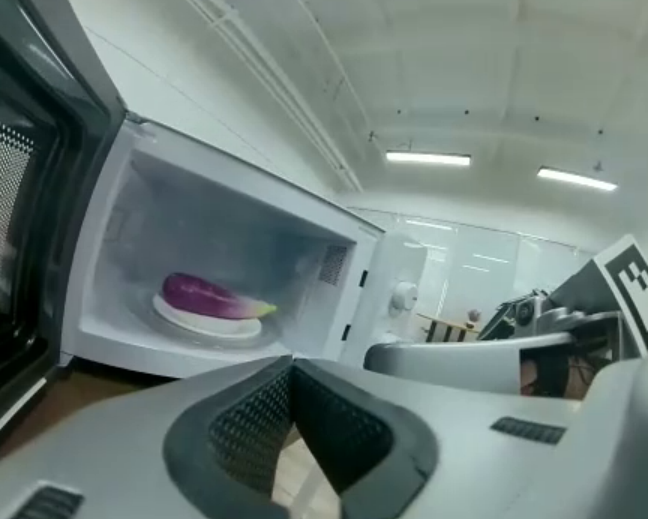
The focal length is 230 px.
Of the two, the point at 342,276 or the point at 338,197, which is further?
the point at 338,197

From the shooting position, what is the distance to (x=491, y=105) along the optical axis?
2.33m

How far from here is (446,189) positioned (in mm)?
3710

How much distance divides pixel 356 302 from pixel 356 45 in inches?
125.96

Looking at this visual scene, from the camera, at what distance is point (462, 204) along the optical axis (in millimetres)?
3559

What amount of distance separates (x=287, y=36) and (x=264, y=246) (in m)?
2.83

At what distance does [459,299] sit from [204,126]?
409.1 centimetres

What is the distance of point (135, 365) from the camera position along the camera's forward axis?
0.541 feet

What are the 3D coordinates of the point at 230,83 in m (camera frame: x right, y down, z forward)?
(-0.978, -1.900, 1.889)

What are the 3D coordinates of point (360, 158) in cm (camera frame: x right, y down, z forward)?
(74.8, -197.0, 416.7)

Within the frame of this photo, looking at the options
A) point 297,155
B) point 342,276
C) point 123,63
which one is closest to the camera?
point 342,276

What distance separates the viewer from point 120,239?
28.1 centimetres

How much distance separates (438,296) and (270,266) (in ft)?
11.66

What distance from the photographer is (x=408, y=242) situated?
30.9 cm

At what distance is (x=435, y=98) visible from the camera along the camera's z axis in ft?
8.40

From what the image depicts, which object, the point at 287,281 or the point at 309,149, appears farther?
the point at 309,149

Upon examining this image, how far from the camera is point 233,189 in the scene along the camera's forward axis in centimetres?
20.0

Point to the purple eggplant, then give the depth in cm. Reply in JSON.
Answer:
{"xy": [207, 297], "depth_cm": 26.5}
